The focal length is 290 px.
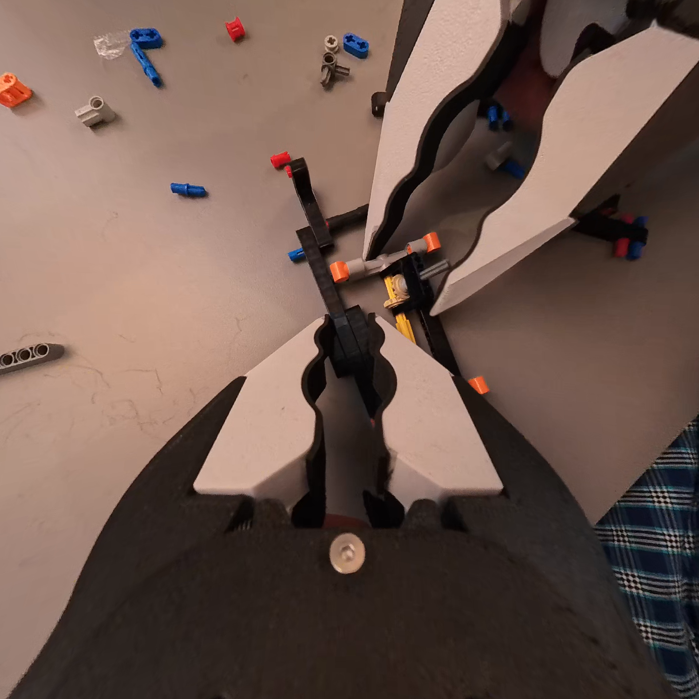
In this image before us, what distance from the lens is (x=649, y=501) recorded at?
0.516ft

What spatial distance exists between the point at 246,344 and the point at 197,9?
0.195 meters

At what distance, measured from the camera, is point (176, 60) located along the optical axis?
164 millimetres

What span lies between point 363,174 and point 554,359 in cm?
14.5

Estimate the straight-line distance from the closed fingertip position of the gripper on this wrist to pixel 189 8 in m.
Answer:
0.201

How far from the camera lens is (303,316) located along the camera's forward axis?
0.155 meters

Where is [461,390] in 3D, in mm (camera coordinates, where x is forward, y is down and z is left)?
(88, 12, -34)

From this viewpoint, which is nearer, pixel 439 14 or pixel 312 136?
pixel 439 14

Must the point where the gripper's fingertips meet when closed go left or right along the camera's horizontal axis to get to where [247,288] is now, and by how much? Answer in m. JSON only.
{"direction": "left", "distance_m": 0.054}

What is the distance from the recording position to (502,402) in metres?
0.155

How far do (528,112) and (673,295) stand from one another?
0.132 meters

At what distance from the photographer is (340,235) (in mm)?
160

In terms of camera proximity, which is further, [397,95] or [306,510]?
[306,510]

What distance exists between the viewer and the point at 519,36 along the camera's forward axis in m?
0.096

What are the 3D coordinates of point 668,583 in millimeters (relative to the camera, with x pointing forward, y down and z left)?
(143, 114, -156)

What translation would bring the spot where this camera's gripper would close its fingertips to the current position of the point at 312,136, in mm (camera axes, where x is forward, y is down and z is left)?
(12, -104, 21)

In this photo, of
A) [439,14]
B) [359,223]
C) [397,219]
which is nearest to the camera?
[439,14]

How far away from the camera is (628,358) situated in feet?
0.523

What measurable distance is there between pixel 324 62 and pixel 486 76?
107 mm

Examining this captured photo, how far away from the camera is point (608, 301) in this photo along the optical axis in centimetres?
16.2

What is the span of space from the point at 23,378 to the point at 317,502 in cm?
15.9

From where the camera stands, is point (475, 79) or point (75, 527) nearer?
point (475, 79)

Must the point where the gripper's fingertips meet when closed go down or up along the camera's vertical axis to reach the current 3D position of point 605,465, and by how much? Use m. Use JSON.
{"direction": "down", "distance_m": 0.077}

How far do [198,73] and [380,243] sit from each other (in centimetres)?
14.5

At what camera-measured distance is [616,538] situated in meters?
0.160

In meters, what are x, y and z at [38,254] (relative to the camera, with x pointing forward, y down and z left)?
(0.152, -0.049, 0.161)

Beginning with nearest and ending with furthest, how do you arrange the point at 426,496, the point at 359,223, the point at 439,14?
the point at 426,496 < the point at 439,14 < the point at 359,223
